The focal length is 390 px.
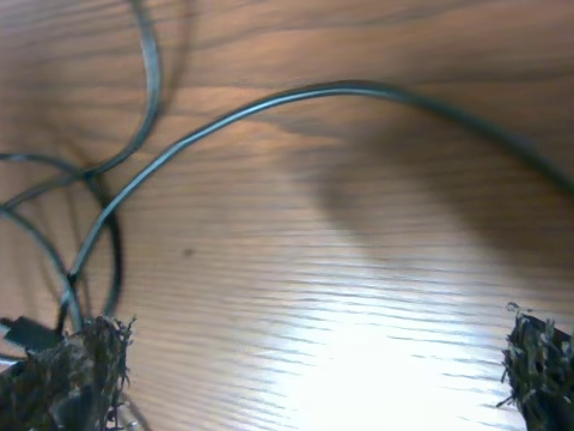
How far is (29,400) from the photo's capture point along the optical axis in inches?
2.67

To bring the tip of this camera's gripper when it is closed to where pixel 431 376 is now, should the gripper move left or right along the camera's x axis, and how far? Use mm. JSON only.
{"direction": "right", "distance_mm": 50}

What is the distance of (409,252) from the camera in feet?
0.481

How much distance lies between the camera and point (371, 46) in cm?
15.2

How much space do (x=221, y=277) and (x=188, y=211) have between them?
37 millimetres

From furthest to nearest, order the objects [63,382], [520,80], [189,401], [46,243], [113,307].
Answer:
[46,243], [113,307], [189,401], [520,80], [63,382]

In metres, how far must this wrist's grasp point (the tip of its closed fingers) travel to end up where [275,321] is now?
0.079

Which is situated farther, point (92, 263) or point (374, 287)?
point (92, 263)

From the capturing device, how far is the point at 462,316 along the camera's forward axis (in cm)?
13.8

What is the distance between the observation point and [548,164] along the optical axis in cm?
12.6

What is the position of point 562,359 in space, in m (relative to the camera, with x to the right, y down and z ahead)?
(0.054, 0.028, 0.073)

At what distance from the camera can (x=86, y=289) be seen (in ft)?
0.745

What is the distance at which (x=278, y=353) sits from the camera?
0.172 metres

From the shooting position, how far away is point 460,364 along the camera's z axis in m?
0.139

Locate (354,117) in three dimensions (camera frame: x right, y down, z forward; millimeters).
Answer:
(28, -39, 156)

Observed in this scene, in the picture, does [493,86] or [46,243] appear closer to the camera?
[493,86]

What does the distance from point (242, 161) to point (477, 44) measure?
10.6 centimetres

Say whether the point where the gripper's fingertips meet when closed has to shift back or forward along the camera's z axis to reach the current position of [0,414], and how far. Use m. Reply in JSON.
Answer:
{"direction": "back", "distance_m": 0.033}

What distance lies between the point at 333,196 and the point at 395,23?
7.2 centimetres

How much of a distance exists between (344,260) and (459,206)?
49 millimetres

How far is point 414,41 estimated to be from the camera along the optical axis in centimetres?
14.5

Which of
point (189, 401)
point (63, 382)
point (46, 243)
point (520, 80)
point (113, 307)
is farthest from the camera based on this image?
point (46, 243)

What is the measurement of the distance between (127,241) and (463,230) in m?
0.167

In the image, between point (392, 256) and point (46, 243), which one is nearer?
point (392, 256)

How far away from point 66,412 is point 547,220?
14.6 centimetres

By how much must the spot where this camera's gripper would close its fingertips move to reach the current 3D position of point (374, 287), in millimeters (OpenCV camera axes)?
(30, -6, 58)

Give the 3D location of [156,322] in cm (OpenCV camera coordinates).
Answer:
(-6.7, 5.5, 20.4)
